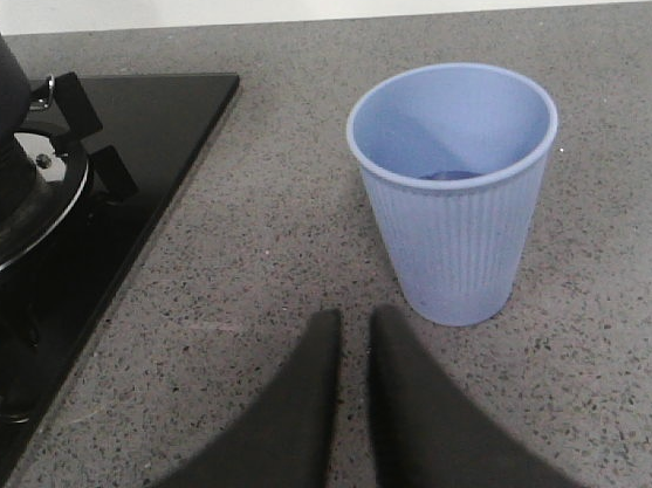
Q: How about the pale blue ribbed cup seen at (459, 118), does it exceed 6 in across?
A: no
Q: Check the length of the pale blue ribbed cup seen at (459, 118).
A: 4.4 in
